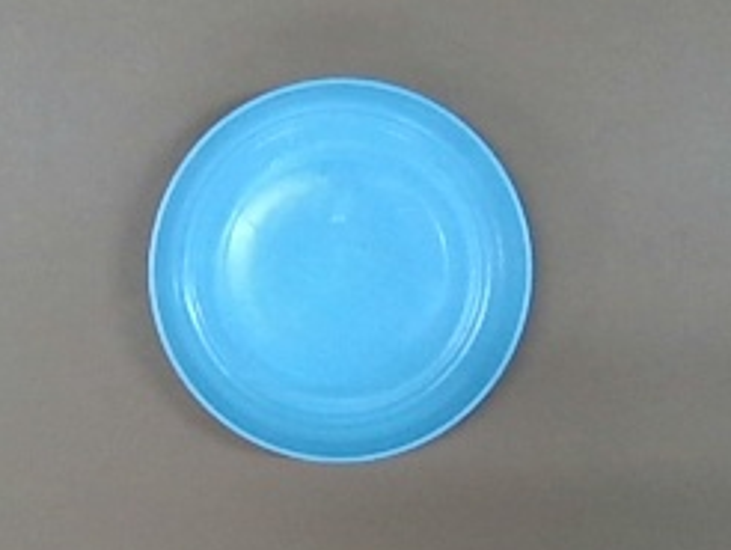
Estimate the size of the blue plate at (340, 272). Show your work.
Real span ≈ 20.1 cm
Edges: (147, 270), (533, 270)
Span in the image = 533 - 147 = 386 px
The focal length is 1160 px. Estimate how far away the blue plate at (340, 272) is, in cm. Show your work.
Distance from the camera = focal length × real span / span in the image = 1160 × 20.1 / 386 = 60.4 cm
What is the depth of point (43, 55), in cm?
60.9
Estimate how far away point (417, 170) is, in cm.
61.5
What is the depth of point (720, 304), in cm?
63.6
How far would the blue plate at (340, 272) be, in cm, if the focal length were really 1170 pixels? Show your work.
Distance from the camera = focal length × real span / span in the image = 1170 × 20.1 / 386 = 60.9 cm
